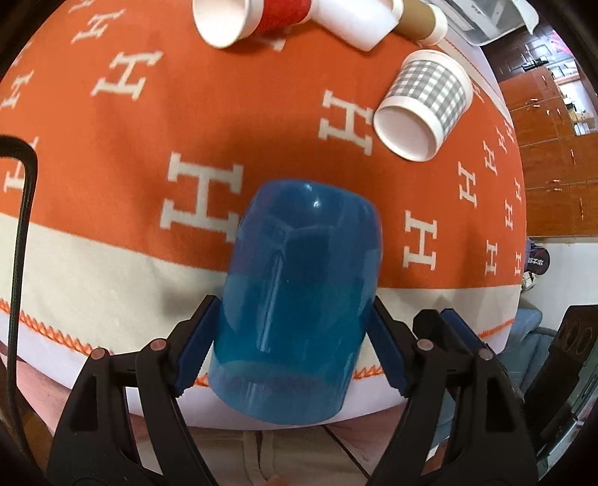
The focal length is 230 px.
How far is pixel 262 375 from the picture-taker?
86mm

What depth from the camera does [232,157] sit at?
13.2cm

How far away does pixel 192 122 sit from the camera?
12.3 cm

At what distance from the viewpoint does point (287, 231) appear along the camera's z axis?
9.0 centimetres

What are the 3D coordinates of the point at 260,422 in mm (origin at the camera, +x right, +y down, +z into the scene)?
(-26, 146, 134)

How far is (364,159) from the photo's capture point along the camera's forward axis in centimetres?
16.3

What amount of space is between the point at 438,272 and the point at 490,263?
0.482 ft

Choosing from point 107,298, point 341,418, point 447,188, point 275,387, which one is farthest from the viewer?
point 447,188

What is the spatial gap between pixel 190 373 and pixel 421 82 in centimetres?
21.8

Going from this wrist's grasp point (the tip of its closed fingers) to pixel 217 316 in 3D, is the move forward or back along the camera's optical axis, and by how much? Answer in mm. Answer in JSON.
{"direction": "back", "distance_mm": 27}

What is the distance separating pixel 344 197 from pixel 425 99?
4.21 inches

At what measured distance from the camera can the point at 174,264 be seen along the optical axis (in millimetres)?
120

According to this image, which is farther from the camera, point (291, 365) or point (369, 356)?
point (369, 356)

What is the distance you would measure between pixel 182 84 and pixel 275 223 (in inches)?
4.85

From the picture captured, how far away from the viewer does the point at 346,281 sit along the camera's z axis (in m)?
0.09

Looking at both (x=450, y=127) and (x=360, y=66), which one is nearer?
(x=450, y=127)

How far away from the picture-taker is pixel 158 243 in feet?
0.38

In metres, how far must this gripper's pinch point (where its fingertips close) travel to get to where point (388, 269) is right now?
0.08

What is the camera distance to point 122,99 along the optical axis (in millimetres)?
104

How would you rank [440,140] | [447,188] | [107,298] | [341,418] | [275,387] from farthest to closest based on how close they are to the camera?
[447,188] > [341,418] > [440,140] > [107,298] > [275,387]

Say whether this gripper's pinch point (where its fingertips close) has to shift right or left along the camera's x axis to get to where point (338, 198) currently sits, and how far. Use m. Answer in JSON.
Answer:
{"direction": "right", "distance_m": 0.019}

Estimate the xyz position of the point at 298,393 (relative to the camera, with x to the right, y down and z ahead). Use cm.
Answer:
(0.2, 6.8, 8.3)

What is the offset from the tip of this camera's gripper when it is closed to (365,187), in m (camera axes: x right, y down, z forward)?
(0.053, -0.070, 0.032)

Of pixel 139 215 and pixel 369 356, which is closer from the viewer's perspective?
pixel 139 215

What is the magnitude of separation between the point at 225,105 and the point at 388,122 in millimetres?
119

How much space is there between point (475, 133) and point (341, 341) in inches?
13.68

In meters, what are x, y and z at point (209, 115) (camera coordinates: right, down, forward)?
(-0.054, -0.077, 0.126)
